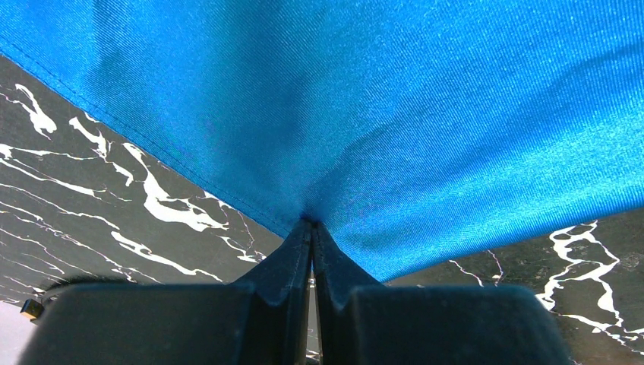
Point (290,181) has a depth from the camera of 13 cm.
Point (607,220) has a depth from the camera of 12 cm.
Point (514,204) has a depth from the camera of 12 cm.
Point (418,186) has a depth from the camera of 12 cm.
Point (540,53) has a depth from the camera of 8 cm.
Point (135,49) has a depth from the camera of 9 cm.
